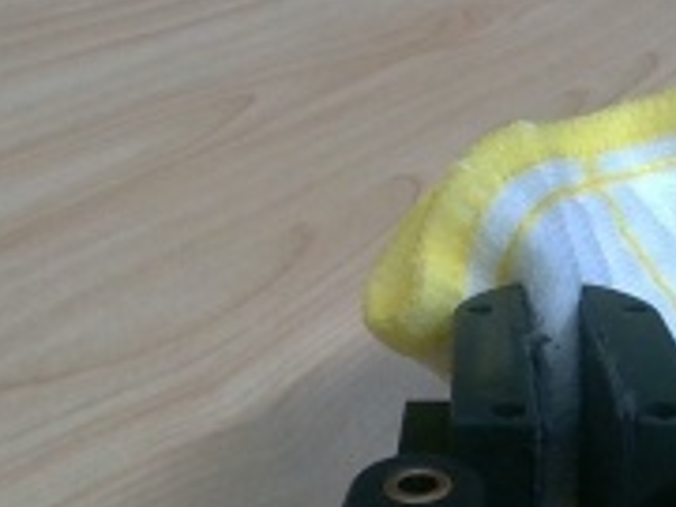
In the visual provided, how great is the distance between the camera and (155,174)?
10.36 inches

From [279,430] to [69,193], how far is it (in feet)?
0.338

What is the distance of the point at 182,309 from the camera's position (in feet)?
0.740

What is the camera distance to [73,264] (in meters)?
0.236

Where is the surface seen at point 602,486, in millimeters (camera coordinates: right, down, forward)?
(26, 23, 76)

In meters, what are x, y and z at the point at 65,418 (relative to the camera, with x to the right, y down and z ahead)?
(-0.063, 0.039, 0.201)

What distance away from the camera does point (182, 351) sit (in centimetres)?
21.6

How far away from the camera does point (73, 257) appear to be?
23.8 cm

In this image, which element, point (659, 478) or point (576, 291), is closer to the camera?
point (659, 478)

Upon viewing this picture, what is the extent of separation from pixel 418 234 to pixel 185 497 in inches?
4.28

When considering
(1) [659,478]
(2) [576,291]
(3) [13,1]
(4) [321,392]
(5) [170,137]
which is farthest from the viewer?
(3) [13,1]

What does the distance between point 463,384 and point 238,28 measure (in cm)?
26.4

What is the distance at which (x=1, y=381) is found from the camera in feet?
0.684

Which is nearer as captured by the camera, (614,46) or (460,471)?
(460,471)

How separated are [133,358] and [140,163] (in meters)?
0.076

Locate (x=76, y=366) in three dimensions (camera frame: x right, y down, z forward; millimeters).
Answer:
(-63, 28, 212)

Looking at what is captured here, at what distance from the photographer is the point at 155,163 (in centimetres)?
26.7

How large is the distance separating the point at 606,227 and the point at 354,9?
0.246 meters

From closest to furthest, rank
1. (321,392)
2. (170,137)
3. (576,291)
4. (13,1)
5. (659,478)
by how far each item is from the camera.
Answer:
(659,478)
(576,291)
(321,392)
(170,137)
(13,1)

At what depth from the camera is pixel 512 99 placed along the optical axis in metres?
0.300

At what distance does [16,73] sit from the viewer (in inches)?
11.64

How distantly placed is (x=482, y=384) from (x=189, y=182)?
0.635 feet

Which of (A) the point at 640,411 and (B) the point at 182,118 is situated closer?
(A) the point at 640,411
